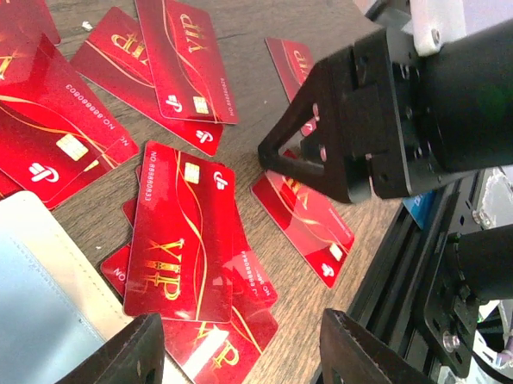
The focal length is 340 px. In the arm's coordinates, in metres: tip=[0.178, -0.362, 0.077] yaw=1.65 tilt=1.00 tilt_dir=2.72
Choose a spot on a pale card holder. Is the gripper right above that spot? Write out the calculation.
Pale card holder: at (21, 301)
Where the gripper would land: (152, 339)
Offset right in the picture ≈ -0.051 m
Offset up in the picture ≈ 0.011 m
Picture right, in the arm's axes = (cos(yaw), sin(yaw)) = (cos(1.65), sin(1.65)) = (-0.079, 0.997)
Picture up, in the arm's axes = (-sin(yaw), cos(yaw)) = (-0.997, -0.079)
Move = offset right × picture right + offset up × picture up = -0.051 × (-0.079, 0.997) + 0.011 × (-0.997, -0.079) = (-0.007, -0.052) m
Target = tip + move = (0.178, -0.362) + (-0.007, -0.052) = (0.171, -0.414) m
Distance to move = √((-0.007)² + (-0.052)²) = 0.052 m
Lined up (within 0.02 m)? 0.052 ≥ 0.02, so no
